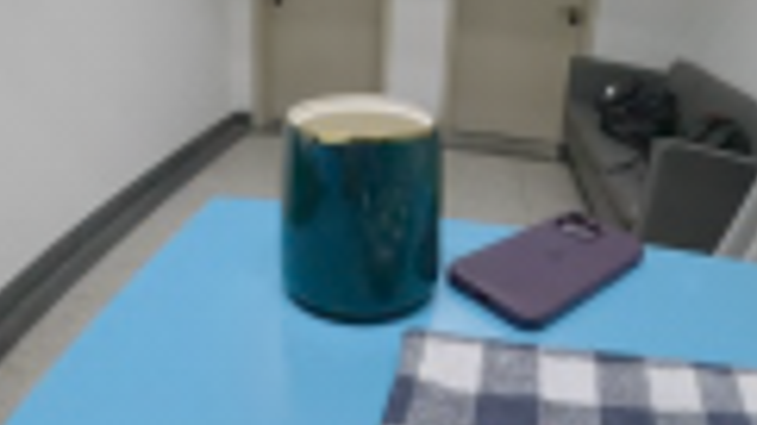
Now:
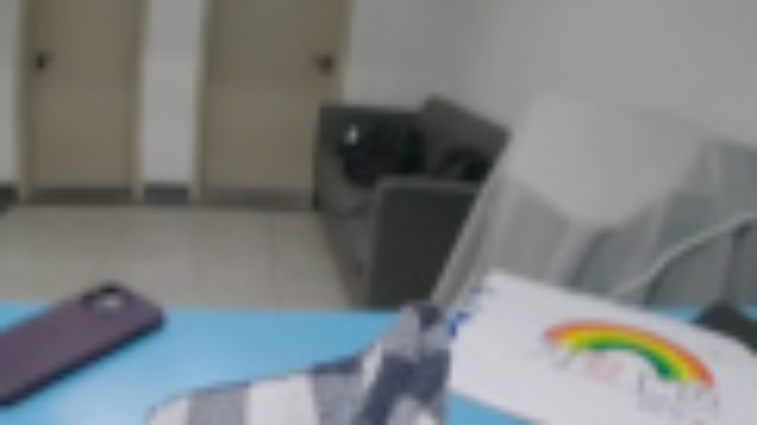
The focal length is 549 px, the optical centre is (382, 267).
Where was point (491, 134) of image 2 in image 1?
[742, 104]
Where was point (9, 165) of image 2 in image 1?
[245, 94]
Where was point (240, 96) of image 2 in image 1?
[489, 43]
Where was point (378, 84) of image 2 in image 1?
[625, 41]
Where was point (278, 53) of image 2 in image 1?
[527, 3]
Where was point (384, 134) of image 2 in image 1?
[641, 93]
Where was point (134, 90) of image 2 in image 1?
[379, 30]
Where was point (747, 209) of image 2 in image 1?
out of view
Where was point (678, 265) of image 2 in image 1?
out of view
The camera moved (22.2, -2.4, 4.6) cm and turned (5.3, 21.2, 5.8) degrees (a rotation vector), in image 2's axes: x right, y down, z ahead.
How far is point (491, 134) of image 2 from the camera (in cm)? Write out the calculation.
Match in image 1: (742, 104)
Lens distortion: too large to triangulate
Estimated depth ≈ 243.8 cm
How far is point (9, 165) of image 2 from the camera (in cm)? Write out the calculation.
Match in image 1: (245, 94)
Lens distortion: too large to triangulate
Estimated depth ≈ 307.5 cm
